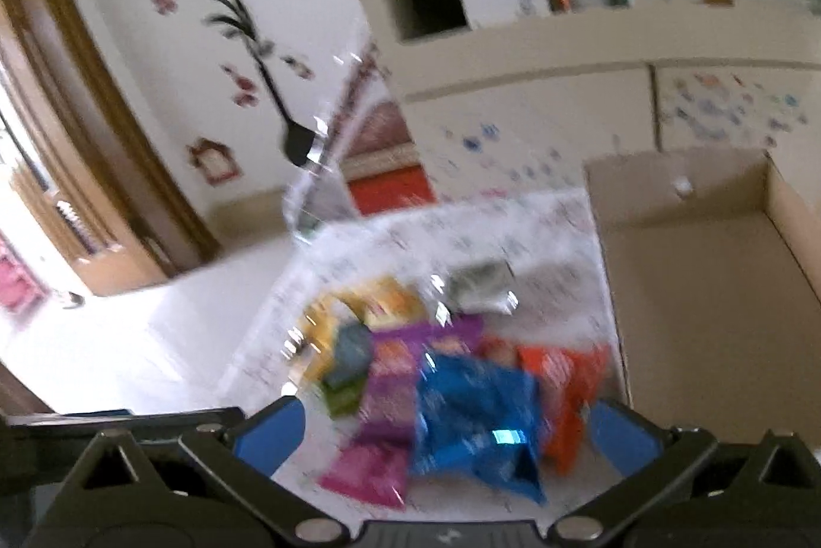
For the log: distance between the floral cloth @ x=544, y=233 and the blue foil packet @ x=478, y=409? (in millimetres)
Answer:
249 mm
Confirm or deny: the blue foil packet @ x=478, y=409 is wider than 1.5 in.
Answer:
yep
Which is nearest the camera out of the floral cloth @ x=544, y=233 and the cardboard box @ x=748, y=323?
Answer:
the cardboard box
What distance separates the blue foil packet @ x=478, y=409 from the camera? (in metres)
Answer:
0.226 m
